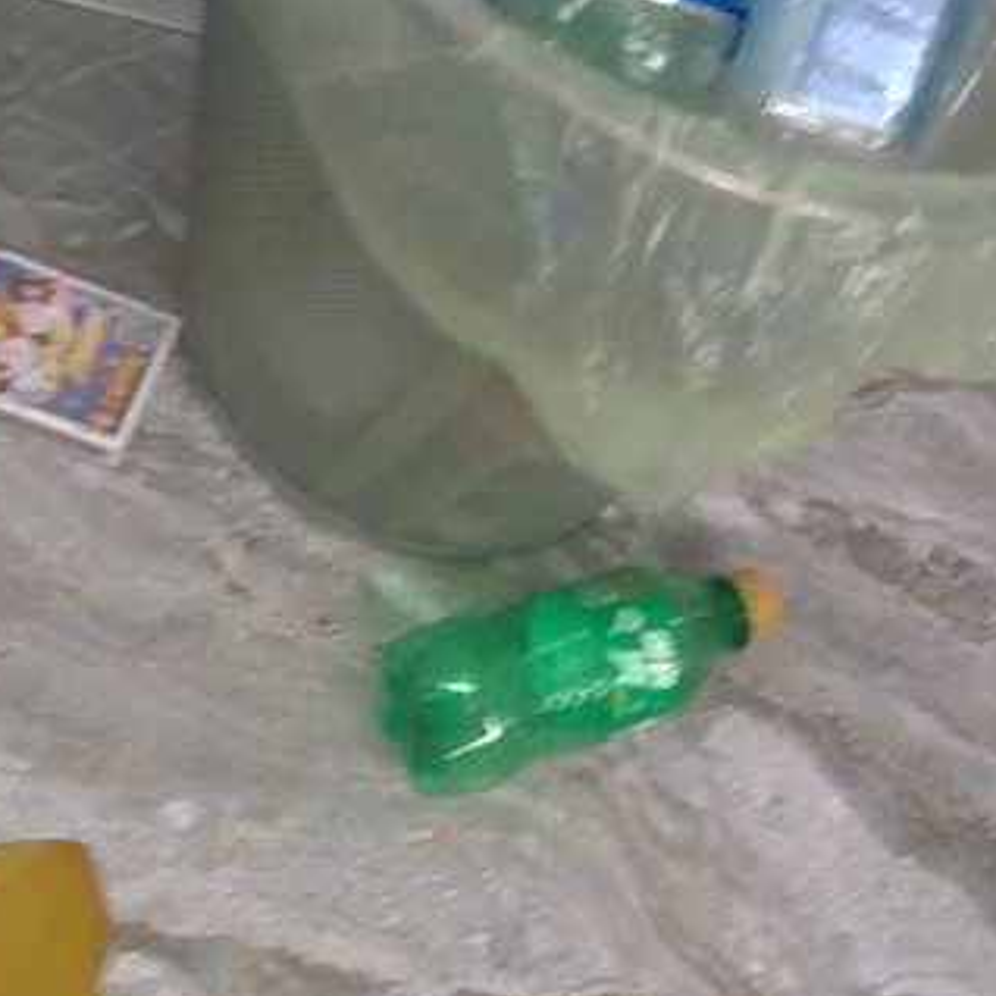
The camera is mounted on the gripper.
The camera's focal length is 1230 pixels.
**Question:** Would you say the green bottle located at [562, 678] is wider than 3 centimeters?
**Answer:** Yes

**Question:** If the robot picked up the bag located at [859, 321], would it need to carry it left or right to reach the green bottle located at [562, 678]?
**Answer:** Left

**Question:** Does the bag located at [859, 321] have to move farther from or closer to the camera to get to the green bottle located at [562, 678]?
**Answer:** Farther

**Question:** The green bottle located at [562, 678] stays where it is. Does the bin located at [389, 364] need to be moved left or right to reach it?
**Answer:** Right

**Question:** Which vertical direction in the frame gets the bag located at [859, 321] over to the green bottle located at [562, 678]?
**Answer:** Down

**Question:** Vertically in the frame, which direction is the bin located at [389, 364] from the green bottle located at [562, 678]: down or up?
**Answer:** Up

